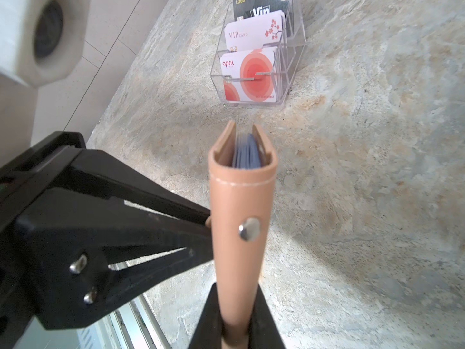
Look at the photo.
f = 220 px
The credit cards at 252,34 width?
39 mm
